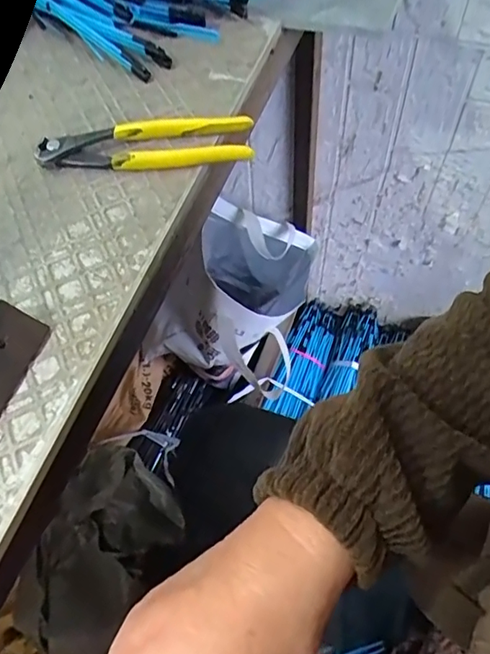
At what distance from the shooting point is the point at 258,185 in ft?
3.372

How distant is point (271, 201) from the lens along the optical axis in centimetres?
104.5

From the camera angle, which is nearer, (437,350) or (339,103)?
(437,350)

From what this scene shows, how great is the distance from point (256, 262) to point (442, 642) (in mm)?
804

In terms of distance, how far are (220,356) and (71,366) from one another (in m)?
0.554

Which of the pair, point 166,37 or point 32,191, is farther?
point 166,37

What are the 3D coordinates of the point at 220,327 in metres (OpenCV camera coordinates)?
(-0.038, 0.000, 0.799)

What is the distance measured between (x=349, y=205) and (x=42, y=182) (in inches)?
26.64

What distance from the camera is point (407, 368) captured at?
0.259 m

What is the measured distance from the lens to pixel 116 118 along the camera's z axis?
1.452ft

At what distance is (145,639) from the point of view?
19.1cm

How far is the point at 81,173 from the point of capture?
0.407 m

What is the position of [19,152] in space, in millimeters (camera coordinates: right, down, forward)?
(-185, -144, 425)

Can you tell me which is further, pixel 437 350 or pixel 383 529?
pixel 437 350

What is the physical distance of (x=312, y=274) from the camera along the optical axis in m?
1.176

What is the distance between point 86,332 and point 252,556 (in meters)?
0.179

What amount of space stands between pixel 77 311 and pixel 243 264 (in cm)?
72.2

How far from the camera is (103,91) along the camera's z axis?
18.33 inches

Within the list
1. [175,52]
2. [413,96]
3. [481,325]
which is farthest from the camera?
[413,96]

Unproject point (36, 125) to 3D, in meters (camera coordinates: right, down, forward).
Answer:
(-0.179, -0.173, 0.443)

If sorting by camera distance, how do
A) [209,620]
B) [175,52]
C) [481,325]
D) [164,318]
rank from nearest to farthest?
[209,620] → [481,325] → [175,52] → [164,318]

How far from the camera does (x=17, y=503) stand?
273 millimetres

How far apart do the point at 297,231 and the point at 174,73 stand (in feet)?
1.784
